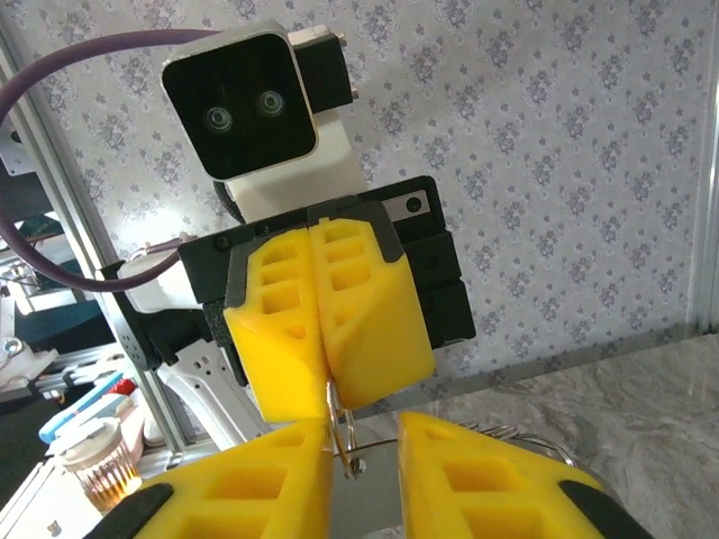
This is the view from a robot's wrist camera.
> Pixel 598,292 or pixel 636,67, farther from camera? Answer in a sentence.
Between pixel 598,292 and pixel 636,67, the object deeper in the scene is pixel 598,292.
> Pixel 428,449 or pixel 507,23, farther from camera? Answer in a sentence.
Between pixel 428,449 and pixel 507,23, the object deeper in the scene is pixel 507,23.
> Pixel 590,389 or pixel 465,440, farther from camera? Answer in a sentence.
Between pixel 590,389 and pixel 465,440, the object deeper in the scene is pixel 590,389.
